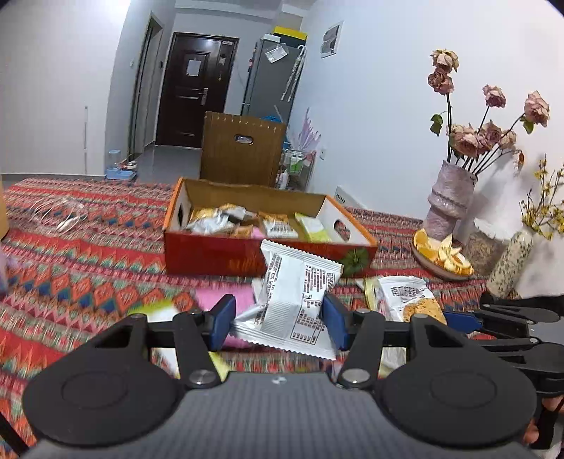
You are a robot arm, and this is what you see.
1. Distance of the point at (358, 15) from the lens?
approximately 137.3 centimetres
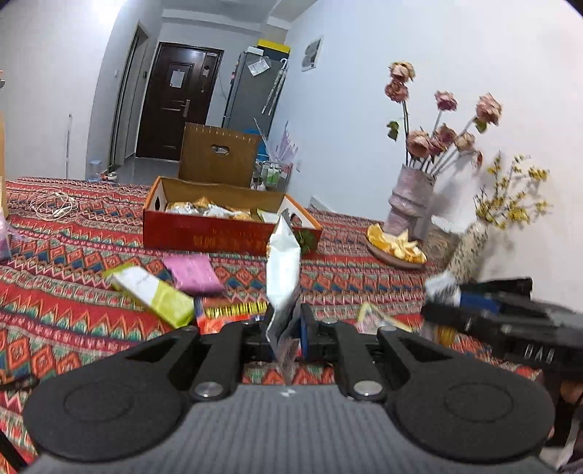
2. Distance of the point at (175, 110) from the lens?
approximately 395.2 centimetres
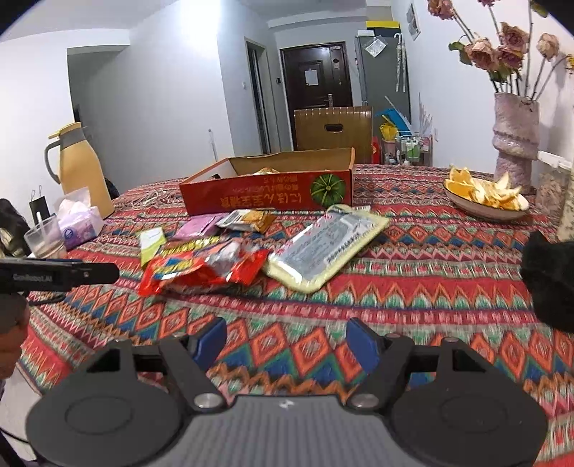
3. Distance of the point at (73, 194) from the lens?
approximately 49.5 centimetres
